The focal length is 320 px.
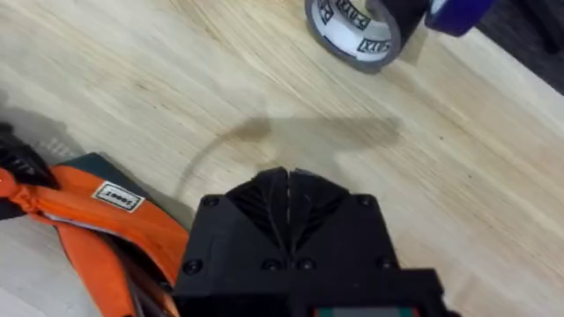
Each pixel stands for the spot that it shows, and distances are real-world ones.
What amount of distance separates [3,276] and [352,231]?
35.5cm

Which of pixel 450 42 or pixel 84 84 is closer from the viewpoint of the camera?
pixel 84 84

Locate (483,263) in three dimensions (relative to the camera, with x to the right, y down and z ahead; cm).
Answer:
(22.0, 12.3, 35.9)

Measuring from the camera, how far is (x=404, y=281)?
10.9 centimetres

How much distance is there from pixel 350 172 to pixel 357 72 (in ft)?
0.348

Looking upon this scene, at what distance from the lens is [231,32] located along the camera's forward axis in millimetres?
329

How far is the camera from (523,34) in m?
1.122

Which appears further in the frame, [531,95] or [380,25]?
[531,95]

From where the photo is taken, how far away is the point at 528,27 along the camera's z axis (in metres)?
1.123

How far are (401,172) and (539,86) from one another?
0.188 metres

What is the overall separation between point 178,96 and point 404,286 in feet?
0.926

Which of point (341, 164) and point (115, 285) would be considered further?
point (341, 164)

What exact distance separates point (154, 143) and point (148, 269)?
122mm

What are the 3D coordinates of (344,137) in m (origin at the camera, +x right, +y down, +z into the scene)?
(0.062, -0.017, 0.342)

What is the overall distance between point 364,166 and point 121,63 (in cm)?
26.9

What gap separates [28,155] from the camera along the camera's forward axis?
0.249 m

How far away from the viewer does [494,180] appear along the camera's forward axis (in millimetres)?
359

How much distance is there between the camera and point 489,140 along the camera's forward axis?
0.358 metres

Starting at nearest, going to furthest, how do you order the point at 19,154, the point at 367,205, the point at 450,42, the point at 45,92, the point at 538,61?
the point at 367,205, the point at 19,154, the point at 45,92, the point at 450,42, the point at 538,61

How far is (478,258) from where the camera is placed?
0.358 m

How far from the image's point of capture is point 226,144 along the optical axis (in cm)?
33.0

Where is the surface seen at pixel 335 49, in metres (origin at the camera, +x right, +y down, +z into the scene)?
(0.048, -0.102, 0.314)

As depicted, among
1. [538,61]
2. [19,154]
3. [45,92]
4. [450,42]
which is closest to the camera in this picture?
[19,154]
